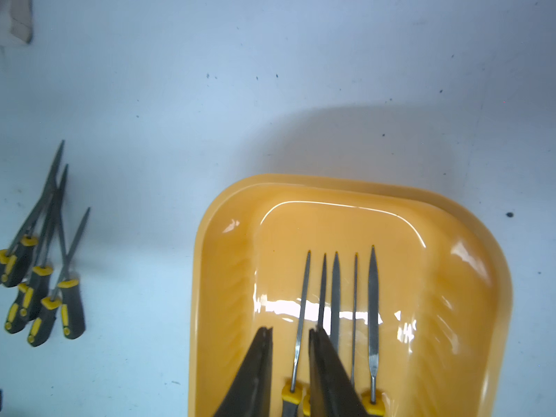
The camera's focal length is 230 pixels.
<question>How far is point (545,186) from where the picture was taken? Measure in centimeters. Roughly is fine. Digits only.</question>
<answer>15</answer>
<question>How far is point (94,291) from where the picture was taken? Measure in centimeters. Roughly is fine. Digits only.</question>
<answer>26</answer>
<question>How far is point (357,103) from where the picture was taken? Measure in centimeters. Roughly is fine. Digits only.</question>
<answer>17</answer>
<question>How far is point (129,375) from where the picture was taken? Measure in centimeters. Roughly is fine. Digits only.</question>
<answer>26</answer>
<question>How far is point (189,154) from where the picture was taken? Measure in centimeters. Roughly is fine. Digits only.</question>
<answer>21</answer>
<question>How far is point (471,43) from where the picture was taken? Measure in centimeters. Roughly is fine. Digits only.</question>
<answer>15</answer>
